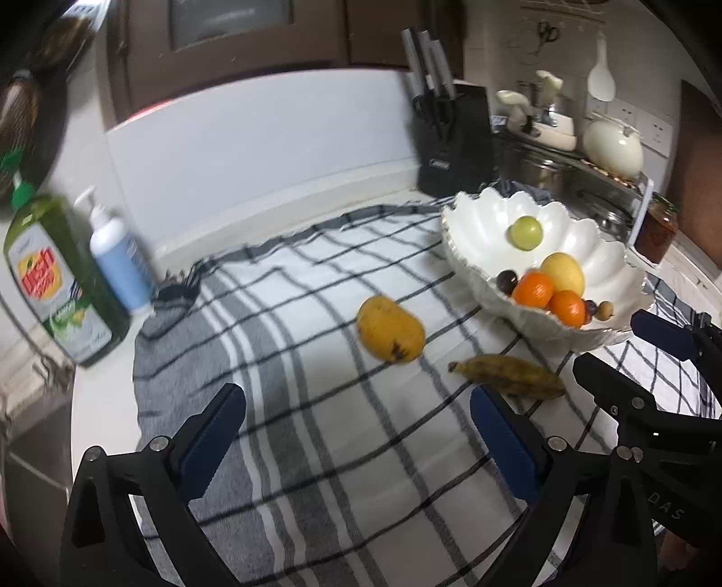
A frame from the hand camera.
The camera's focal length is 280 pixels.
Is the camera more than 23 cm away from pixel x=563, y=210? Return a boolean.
True
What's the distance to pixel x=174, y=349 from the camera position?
Looks like 25.0 cm.
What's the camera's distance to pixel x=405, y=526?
The camera is 13.8 cm from pixel x=405, y=526.
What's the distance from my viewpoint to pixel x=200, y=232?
I'd say 35.3 cm.
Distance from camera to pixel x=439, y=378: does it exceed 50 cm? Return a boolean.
False
